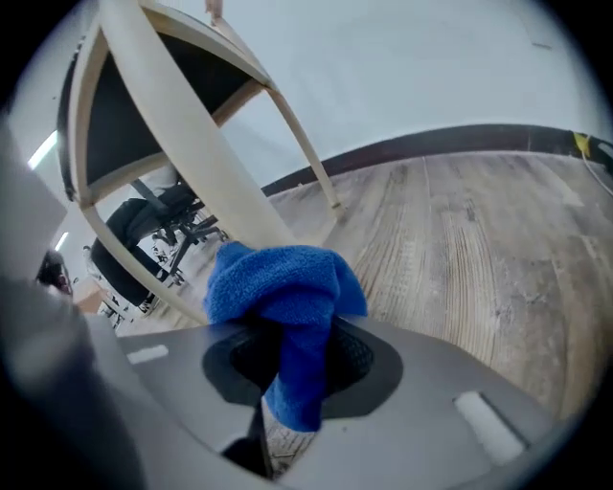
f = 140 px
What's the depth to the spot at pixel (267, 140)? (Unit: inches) It's about 27.5 in away.
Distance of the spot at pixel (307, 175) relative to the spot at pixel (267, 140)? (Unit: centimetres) Looks like 31.4 cm.
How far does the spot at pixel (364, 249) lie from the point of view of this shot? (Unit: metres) 0.242 m or so.
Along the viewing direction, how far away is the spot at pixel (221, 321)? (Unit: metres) Roughly 0.073 m from the viewpoint.
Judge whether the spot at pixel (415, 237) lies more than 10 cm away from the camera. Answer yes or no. yes
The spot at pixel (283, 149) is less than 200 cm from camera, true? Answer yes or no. yes
